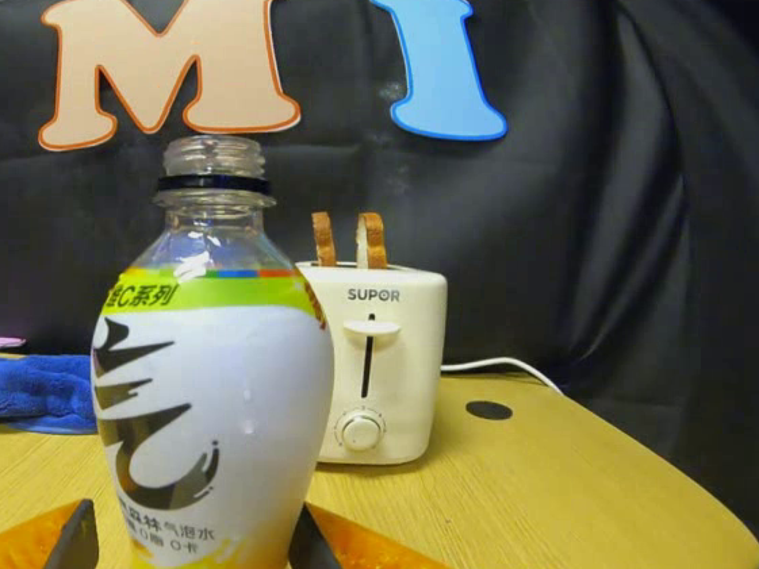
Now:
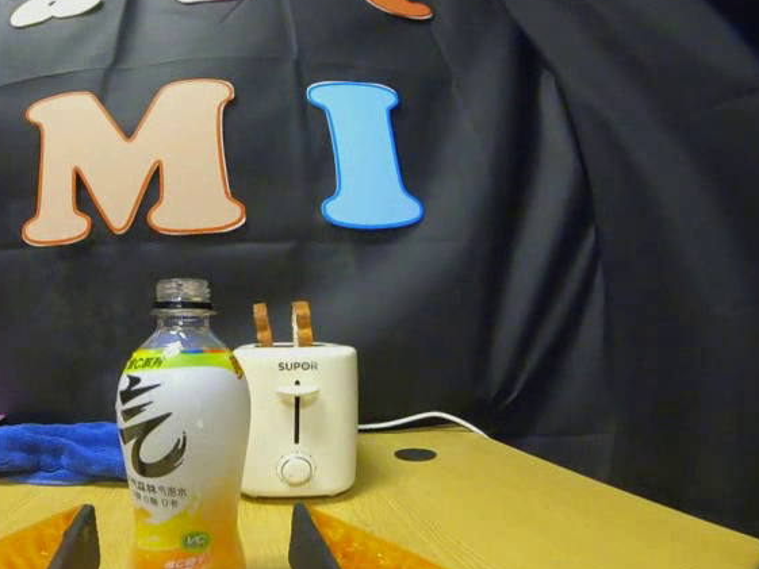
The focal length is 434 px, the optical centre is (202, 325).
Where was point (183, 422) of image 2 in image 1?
[213, 412]
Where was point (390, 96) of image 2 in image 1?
[463, 6]
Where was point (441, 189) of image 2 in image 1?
[526, 106]
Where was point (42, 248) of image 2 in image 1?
[62, 152]
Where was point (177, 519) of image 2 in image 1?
[194, 566]
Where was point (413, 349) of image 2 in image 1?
[495, 285]
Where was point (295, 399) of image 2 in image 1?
[368, 339]
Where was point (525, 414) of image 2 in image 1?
[604, 369]
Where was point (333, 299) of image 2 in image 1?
[405, 218]
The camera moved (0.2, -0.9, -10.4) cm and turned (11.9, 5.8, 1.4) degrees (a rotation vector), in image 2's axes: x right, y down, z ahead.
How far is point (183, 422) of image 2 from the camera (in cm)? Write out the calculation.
In image 1: (213, 412)
Lens distortion: too large to triangulate
Estimated depth: about 17.8 cm
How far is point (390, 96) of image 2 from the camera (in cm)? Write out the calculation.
In image 1: (463, 6)
Lens distortion: too large to triangulate
Estimated depth: about 74.1 cm
